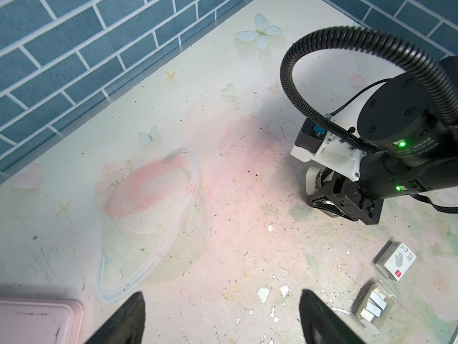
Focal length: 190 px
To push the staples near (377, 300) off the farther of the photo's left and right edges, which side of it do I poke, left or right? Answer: right
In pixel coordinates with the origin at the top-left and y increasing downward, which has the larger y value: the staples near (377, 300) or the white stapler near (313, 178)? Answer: the staples
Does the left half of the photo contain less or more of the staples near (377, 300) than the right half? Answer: less
